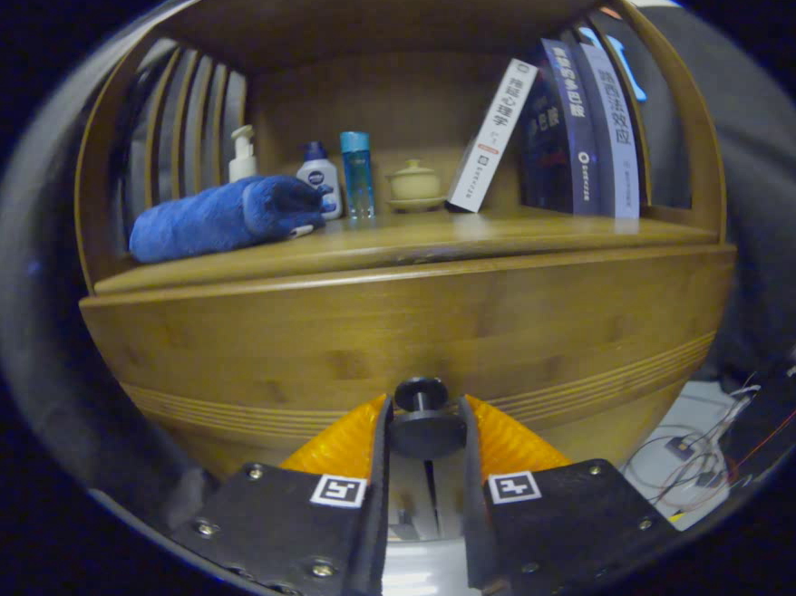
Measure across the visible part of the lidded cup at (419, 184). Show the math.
Actual span ≈ 6.6 cm
Edge pixels: (389, 187), (440, 183)
Span in pixels = √((440 - 389)² + (187 - 183)²) = 51 px
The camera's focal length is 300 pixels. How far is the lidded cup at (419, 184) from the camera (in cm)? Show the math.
Distance = focal length · actual span / span in pixels = 300 · 6.6 / 51 = 38.8 cm
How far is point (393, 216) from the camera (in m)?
0.362
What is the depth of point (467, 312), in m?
0.139
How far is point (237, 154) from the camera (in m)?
0.319
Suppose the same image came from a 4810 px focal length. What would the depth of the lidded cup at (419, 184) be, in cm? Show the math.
Distance = focal length · actual span / span in pixels = 4810 · 6.6 / 51 = 622.5 cm
